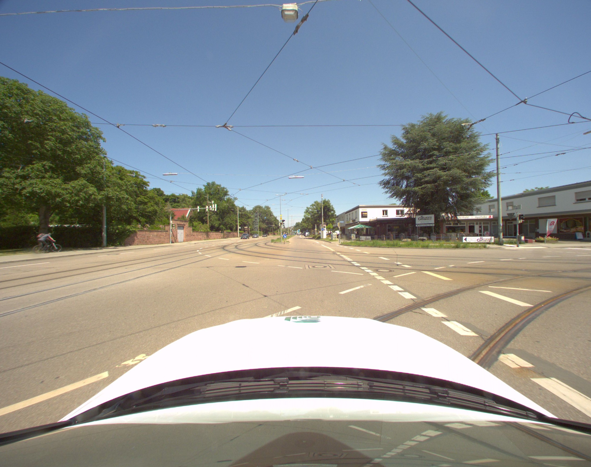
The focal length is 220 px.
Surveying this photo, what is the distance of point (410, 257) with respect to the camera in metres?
13.4

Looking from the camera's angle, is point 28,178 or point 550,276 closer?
point 550,276

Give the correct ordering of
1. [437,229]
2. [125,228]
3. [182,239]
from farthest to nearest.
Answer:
[182,239], [437,229], [125,228]

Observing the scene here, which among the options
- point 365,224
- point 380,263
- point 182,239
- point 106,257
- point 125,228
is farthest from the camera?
point 365,224

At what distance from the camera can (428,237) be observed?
29.2 meters

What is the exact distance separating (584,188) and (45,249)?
55408 millimetres

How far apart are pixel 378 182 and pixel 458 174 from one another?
1099 cm

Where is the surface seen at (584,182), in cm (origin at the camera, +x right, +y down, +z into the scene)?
(3374, -585, 2624)

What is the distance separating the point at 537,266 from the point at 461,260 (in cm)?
269

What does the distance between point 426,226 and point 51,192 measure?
42597mm

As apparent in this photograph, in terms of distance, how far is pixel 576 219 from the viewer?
28.6 metres

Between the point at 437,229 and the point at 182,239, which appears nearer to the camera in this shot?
the point at 437,229

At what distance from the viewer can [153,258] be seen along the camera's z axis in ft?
46.4

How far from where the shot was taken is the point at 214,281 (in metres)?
6.51

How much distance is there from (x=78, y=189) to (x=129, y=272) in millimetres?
17500

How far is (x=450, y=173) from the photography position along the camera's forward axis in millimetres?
25898

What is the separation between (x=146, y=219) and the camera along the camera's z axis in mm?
34274

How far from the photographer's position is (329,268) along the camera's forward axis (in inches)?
357

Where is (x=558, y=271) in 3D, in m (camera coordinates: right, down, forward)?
(9.44, 1.41, 8.08)

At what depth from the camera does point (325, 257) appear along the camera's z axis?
13.3 meters

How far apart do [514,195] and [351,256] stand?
3760 centimetres

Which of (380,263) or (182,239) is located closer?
(380,263)

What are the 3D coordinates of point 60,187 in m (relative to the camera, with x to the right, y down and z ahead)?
(-20.04, -3.74, 18.58)
